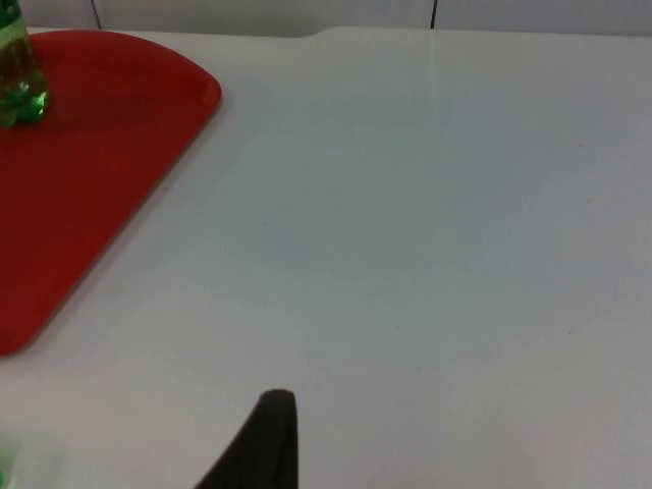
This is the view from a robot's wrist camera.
[INFO] depth at the spot at (263, 416): 4.0 inches.
[INFO] the spot at (629, 299) camera range: 18.7 inches.
[INFO] measured distance the spot at (57, 387) to the spot at (629, 299): 16.5 inches.
